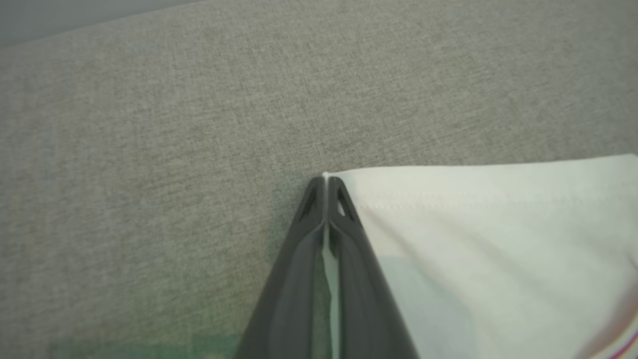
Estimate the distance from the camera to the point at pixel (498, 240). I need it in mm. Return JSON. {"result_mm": 107}
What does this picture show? It shows a close view of a gripper's dark jaws at the corner of a piece of white fabric, on a grey textured surface.
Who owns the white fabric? The photo can't tell.
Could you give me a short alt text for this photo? A dark gripper closes on the corner of a white cloth lying on a grey surface.
